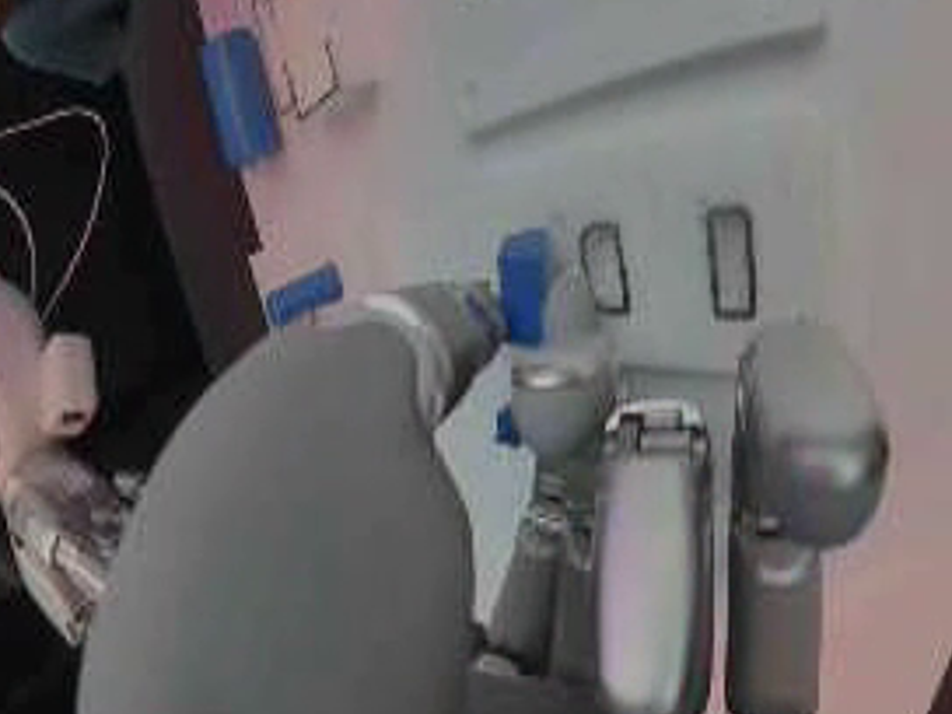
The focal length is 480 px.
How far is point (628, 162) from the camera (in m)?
0.116
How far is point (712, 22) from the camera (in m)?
0.086
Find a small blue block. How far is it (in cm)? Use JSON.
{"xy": [243, 106], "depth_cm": 21.6}
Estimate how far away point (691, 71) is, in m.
0.100
